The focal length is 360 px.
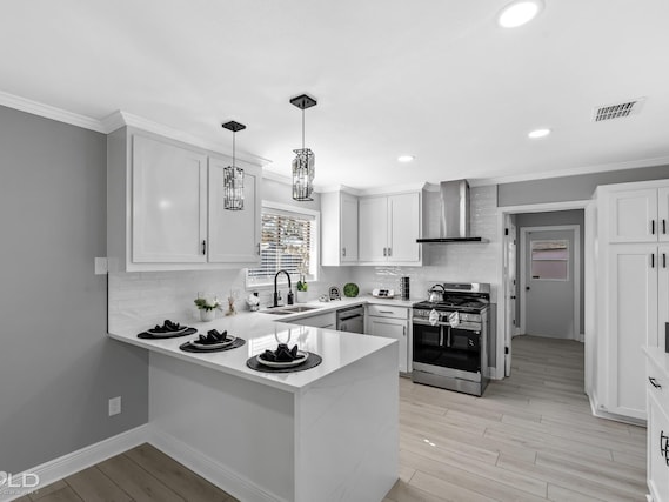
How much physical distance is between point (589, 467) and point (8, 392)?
3844mm

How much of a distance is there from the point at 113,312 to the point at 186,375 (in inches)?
28.8

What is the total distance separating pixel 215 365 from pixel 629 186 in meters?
3.51

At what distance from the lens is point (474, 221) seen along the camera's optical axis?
4465 millimetres

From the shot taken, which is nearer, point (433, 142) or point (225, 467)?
point (225, 467)

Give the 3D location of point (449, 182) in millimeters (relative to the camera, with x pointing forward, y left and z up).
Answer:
(4388, -1426, 844)

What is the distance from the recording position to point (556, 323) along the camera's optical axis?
660cm

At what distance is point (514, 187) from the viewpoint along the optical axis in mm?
4223

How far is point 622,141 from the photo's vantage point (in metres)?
2.92

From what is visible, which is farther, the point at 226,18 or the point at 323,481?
the point at 323,481

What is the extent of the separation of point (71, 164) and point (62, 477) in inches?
82.5

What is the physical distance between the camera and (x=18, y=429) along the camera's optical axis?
86.0 inches

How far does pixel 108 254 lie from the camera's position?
258 centimetres

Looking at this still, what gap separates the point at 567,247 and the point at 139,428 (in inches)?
279

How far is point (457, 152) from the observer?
10.7 feet

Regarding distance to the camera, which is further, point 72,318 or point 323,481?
point 72,318

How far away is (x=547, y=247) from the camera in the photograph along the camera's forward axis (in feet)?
22.2

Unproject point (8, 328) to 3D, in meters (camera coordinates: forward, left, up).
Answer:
(2.16, 1.98, -0.47)

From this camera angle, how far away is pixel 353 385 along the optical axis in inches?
78.6

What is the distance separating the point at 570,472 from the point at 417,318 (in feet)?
6.46

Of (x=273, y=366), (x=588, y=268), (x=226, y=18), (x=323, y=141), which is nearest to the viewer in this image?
(x=226, y=18)

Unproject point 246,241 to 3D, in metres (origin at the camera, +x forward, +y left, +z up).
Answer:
(3.28, 0.81, 0.09)

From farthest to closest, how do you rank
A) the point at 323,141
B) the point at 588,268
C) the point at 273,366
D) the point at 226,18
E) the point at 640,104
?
the point at 588,268
the point at 323,141
the point at 640,104
the point at 273,366
the point at 226,18
